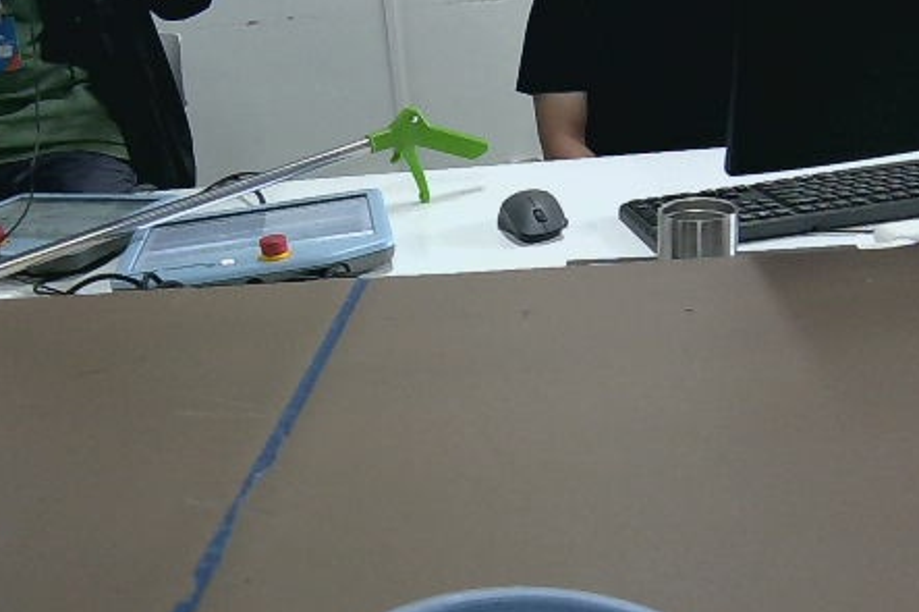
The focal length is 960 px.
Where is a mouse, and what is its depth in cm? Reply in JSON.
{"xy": [536, 214], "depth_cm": 105.0}
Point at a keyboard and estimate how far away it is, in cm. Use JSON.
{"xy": [847, 198], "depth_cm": 99.9}
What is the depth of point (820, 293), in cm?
59.2
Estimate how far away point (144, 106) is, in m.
1.718
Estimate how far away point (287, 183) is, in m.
1.273
